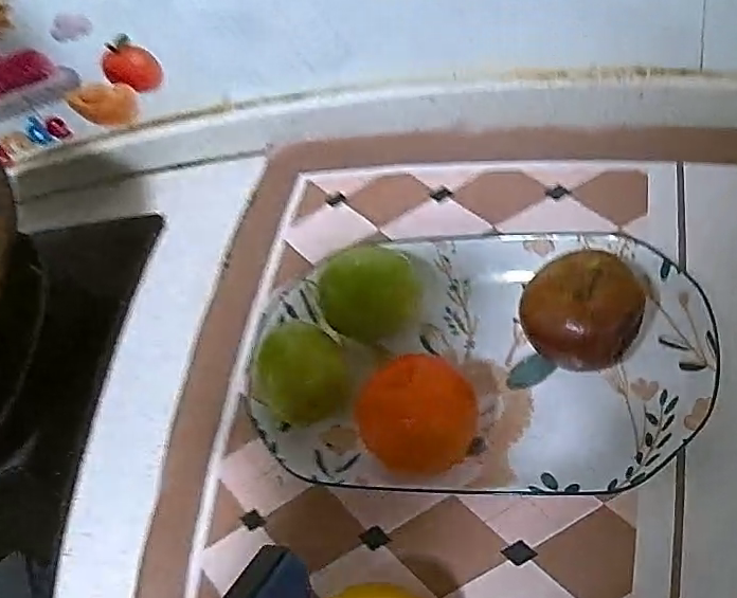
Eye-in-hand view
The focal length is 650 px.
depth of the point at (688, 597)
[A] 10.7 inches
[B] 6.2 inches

[A]

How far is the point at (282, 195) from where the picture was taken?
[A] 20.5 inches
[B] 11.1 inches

[A]

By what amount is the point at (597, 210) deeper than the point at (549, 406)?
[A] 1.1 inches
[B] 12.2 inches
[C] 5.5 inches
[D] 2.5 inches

[D]

